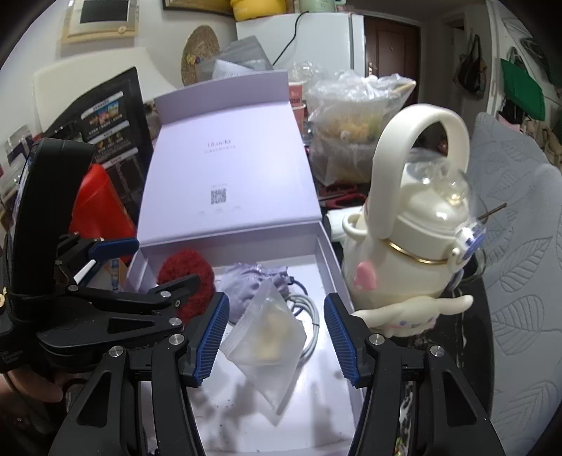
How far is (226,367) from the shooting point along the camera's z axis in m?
0.18

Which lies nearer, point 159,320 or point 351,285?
point 159,320

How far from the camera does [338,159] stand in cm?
33.4

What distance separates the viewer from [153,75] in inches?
14.84

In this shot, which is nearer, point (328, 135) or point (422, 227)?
point (422, 227)

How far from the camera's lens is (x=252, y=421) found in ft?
0.46

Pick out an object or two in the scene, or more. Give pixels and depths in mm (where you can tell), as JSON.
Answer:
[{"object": "lilac satin pouch", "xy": [246, 284], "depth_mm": 200}, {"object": "scrunchie", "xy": [183, 270]}, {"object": "white cable", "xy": [309, 308]}, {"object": "cream character bottle", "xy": [404, 245], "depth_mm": 110}, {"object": "small clear zip bag", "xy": [270, 333]}]

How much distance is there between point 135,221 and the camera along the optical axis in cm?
32.3

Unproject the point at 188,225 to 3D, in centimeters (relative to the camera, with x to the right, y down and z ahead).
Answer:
(-10.0, -1.5, 23.0)

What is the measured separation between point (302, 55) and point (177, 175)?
745 mm

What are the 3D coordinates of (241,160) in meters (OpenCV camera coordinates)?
(-0.044, -0.100, 0.258)

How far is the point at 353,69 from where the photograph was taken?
0.60 meters

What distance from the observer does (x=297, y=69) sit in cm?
45.8

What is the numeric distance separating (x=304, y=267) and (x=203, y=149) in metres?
0.21

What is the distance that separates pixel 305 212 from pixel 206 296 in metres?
0.13

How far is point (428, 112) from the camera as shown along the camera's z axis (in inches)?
3.01

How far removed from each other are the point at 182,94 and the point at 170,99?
0.02 m

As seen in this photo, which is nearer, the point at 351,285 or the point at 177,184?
the point at 351,285
